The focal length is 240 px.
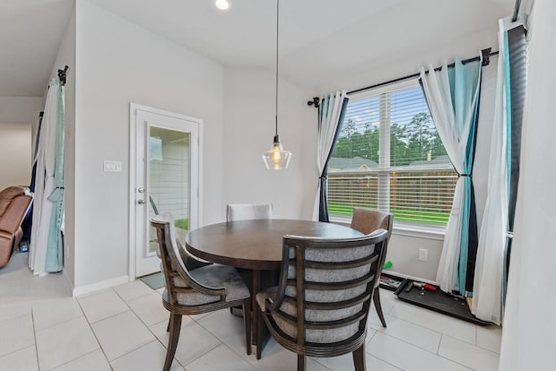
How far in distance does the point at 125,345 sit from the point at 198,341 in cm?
50

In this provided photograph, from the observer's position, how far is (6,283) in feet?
8.68

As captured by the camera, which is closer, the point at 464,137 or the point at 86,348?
the point at 86,348

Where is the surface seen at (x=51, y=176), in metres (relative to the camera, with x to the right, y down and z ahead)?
(-2.71, -0.11, 2.89)

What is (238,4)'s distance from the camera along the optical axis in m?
2.40

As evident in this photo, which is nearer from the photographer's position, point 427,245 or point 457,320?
point 457,320

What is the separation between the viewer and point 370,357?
162 centimetres

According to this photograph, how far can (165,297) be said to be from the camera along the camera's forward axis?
1549mm

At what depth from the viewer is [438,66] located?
2.65 meters

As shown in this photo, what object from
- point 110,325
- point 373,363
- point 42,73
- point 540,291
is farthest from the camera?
point 42,73

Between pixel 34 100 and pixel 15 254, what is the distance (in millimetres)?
3301

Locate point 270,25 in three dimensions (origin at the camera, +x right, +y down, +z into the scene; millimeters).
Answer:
(-85, -1808, 2705)

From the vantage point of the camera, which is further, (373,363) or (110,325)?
(110,325)

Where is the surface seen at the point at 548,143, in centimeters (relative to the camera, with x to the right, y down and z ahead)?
(56, -9, 50)

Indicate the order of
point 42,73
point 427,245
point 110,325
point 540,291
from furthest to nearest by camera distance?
point 42,73, point 427,245, point 110,325, point 540,291

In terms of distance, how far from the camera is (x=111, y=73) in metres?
2.59

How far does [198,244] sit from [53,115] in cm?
284

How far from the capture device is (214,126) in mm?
3623

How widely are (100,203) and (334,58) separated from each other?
10.8 ft

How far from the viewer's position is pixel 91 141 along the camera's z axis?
2.47 metres

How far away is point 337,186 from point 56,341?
3327 millimetres

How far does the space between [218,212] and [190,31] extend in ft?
7.88

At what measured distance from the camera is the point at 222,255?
4.50 ft
